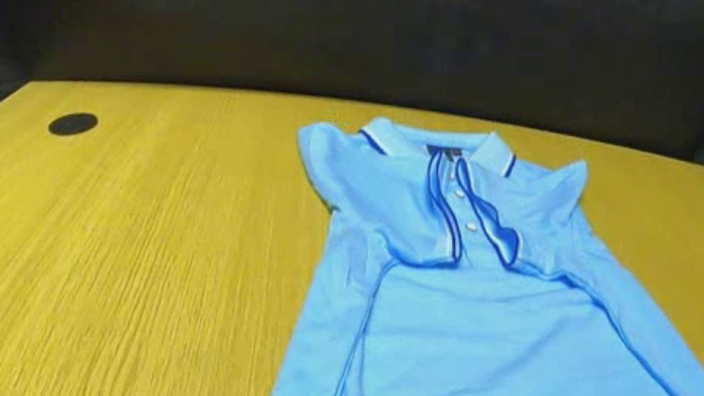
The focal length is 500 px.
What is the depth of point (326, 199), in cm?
39.9
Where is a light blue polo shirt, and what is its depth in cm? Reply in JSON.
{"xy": [493, 357], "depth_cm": 28.5}
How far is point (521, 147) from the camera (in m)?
0.556
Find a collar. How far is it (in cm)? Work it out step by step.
Pixel: (402, 141)
Endpoints: (362, 130), (516, 158)
Size in the image = √((516 - 362)² + (158 - 130)²) = 157 px
Physical size ≈ 16.6 cm
Distance from the camera = focal length × physical size / size in the image = 500 × 16.6 / 157 = 52.9 cm
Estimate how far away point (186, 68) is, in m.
0.528
